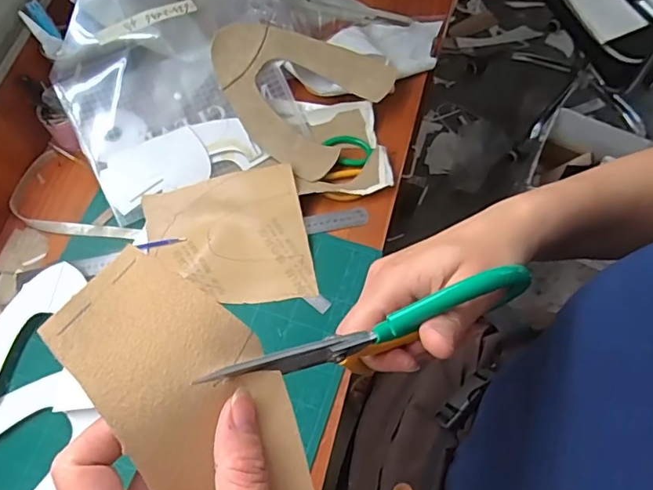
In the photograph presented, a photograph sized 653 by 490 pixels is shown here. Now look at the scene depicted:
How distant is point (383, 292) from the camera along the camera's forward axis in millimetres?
288

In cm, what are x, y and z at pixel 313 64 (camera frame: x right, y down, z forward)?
(-2.3, -28.1, 82.4)

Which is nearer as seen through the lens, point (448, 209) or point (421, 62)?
point (421, 62)

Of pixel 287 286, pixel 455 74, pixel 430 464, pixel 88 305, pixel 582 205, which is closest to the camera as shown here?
pixel 88 305

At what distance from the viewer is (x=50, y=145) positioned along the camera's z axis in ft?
2.67

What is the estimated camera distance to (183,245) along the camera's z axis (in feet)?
2.41

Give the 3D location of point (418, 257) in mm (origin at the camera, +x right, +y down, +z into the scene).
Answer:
(50, 7, 290)

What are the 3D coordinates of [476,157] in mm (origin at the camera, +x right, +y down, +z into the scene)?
(423, -249, 1530)

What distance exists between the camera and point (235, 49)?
78.0 centimetres

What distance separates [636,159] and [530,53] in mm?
1411

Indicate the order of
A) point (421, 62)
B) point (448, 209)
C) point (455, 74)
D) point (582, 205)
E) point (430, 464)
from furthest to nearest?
point (455, 74)
point (448, 209)
point (421, 62)
point (430, 464)
point (582, 205)

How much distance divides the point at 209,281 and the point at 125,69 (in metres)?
0.35

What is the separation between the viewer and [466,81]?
1700mm

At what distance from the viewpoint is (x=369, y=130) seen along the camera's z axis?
82.9 cm

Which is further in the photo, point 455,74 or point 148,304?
point 455,74

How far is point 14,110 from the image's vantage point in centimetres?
73.3

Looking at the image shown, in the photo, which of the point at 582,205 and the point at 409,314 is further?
the point at 582,205

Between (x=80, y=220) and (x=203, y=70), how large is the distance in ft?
0.98

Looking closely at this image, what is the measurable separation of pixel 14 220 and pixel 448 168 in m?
1.22

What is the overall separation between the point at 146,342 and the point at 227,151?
24.22 inches

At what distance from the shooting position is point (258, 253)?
0.74 metres

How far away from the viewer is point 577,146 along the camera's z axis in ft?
4.92

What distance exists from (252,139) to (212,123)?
66 mm
